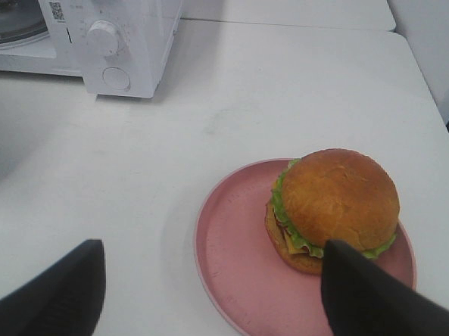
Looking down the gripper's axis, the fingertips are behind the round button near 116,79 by 41.2 cm.
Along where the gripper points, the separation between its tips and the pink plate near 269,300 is 18.3 cm.
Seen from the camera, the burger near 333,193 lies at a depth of 31.6 cm.
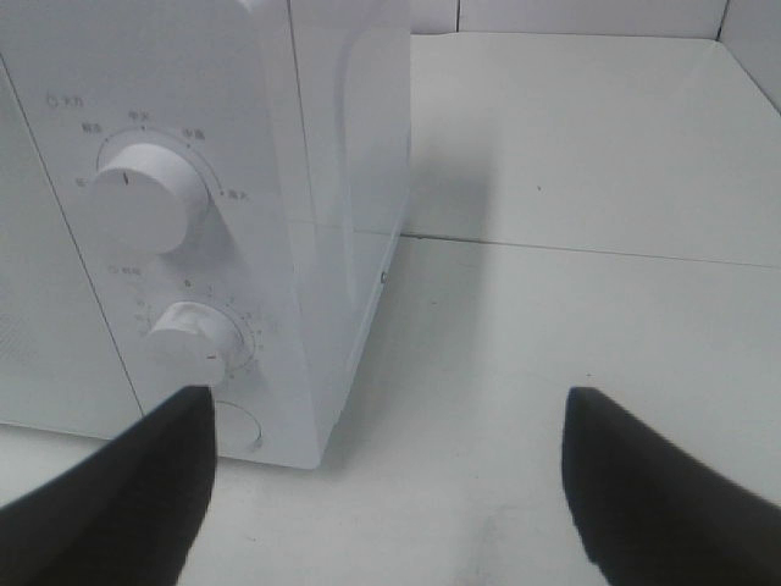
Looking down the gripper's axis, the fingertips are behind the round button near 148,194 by 10.9 cm.
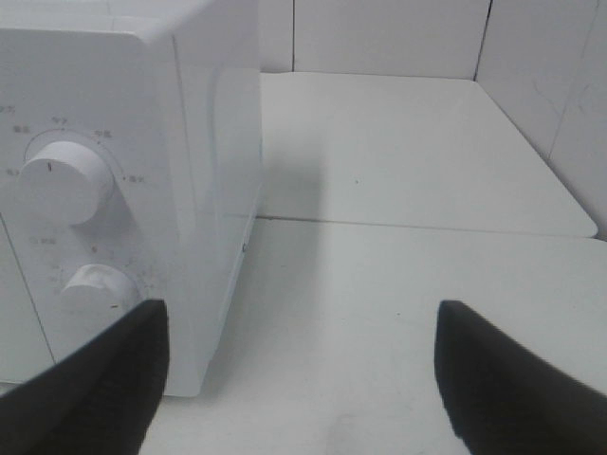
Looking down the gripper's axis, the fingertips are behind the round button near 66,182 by 11.0 cm.
